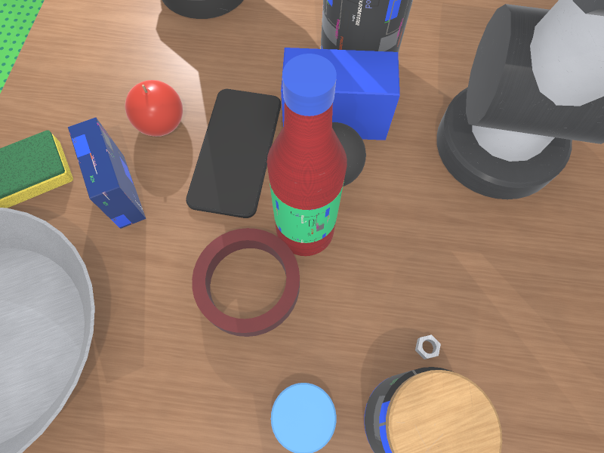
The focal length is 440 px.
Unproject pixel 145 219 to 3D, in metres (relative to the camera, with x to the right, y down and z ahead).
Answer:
(-0.164, -0.008, 0.460)

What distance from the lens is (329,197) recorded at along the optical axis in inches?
13.01

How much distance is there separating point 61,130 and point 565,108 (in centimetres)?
50.8

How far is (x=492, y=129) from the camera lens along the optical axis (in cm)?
42.6

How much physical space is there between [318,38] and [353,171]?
0.221 metres

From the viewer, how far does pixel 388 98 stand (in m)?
0.429

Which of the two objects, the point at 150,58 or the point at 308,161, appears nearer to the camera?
the point at 308,161

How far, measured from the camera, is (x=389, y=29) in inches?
16.76

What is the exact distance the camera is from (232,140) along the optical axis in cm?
48.7

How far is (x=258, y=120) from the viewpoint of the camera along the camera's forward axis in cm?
49.7

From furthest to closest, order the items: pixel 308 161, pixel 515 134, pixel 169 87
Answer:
pixel 169 87 > pixel 515 134 > pixel 308 161

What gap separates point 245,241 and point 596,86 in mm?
312

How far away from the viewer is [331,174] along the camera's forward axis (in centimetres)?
31.0

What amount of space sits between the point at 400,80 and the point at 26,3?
1483 mm

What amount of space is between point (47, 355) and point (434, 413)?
13.47 inches

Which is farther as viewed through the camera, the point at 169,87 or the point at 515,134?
the point at 169,87

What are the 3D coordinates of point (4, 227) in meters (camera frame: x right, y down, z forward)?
(-0.289, 0.001, 0.427)

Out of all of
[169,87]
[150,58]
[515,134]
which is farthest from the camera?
[150,58]

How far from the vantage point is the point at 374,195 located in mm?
471

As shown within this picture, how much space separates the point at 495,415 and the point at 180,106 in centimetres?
40.7

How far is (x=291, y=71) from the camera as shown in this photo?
243 millimetres

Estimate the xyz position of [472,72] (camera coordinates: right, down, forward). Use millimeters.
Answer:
(168, -153, 434)
